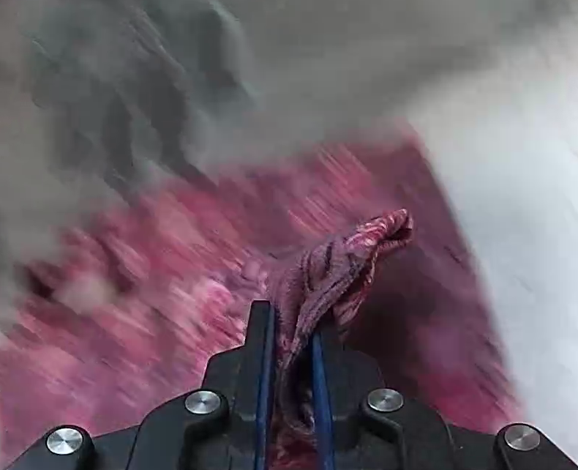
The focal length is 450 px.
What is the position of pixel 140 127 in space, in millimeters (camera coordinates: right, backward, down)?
(-83, -237, -59)

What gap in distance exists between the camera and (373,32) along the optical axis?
0.617ft

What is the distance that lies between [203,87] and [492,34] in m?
0.147

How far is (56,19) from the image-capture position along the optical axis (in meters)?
0.215

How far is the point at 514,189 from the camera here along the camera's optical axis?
6.28 inches

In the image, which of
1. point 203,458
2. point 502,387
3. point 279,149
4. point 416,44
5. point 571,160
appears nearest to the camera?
point 203,458

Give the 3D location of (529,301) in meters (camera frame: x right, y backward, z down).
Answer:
(0.082, -0.138, 0.024)

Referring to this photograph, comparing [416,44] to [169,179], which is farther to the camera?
[169,179]

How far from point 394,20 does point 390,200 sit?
0.274 ft

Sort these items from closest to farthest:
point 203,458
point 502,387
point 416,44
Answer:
1. point 203,458
2. point 502,387
3. point 416,44

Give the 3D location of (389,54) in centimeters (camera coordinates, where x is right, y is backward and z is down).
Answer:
(4.7, -19.4, -8.3)

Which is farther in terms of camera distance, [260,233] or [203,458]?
[260,233]

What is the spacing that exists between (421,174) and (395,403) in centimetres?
11.7

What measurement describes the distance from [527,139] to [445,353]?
0.308 feet

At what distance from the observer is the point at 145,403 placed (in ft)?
0.698

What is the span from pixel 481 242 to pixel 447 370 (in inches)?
2.07

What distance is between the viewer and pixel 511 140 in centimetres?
16.9

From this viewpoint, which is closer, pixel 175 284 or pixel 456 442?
pixel 456 442

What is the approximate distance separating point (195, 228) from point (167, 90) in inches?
2.94

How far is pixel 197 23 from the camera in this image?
20.0cm

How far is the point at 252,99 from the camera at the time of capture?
0.705 feet

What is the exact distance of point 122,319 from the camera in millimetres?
246

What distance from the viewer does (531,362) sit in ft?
0.421
